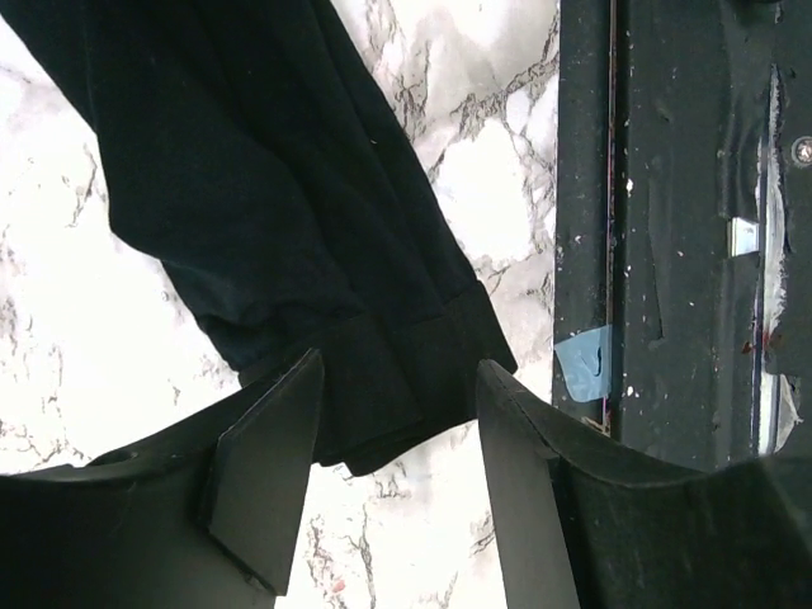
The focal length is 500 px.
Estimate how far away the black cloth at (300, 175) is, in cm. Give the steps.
Actual span ≈ 9.9 cm
Opposite edges: (149, 254), (399, 125)
Span in the image = √((399 − 149)² + (254 − 125)²) = 281 px
Depth = focal length × actual span ÷ span in the image = 500 × 9.9 ÷ 281 = 17.6 cm
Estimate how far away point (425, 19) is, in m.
0.20
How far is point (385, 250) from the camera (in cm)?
17.4
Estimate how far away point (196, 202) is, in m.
0.16
